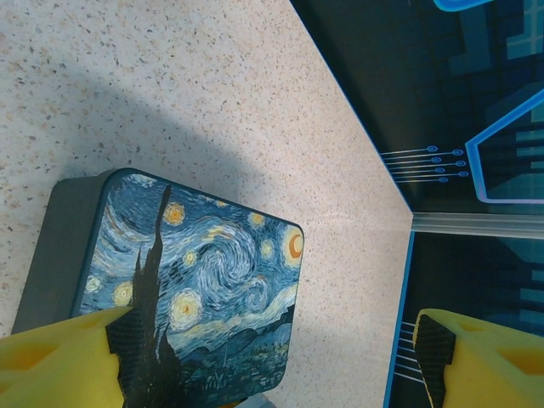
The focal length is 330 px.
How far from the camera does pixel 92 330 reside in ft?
0.244

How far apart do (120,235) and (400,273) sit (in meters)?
0.697

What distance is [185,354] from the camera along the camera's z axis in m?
0.187

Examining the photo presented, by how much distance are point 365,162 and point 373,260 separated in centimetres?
18.1

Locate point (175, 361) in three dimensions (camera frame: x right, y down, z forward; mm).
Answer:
(-53, 88, 182)

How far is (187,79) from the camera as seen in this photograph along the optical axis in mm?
278

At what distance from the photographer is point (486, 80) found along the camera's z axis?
1.460ft

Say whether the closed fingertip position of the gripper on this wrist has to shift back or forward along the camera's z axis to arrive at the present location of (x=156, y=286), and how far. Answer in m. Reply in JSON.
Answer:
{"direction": "forward", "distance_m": 0.079}

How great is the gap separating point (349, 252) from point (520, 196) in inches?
16.01

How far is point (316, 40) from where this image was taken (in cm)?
45.9

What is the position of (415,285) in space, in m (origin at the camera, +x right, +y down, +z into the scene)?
(0.348, 0.198, 0.798)

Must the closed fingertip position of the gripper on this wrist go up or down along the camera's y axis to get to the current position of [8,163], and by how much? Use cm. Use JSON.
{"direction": "up", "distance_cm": 5.6}

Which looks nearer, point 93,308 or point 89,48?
point 93,308

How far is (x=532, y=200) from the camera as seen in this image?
654 mm

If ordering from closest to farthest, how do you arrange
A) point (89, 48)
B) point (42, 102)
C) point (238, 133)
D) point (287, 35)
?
point (42, 102) < point (89, 48) < point (238, 133) < point (287, 35)

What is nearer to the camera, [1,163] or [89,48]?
[1,163]

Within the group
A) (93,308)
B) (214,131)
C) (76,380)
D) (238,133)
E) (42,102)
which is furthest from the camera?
(238,133)

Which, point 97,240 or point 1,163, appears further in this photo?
point 1,163

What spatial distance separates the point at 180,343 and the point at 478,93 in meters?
0.505

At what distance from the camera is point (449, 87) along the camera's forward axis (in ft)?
1.549

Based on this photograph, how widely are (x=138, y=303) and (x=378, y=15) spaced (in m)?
0.423

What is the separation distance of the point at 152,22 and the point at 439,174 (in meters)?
0.607

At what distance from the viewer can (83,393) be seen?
68mm

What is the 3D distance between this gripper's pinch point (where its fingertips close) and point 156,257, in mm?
100

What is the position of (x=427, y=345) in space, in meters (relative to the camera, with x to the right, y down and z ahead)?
(0.041, 0.038, 0.087)

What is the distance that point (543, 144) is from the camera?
0.519 meters

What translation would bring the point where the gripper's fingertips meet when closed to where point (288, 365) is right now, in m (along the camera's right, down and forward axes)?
(0.019, 0.161, 0.305)
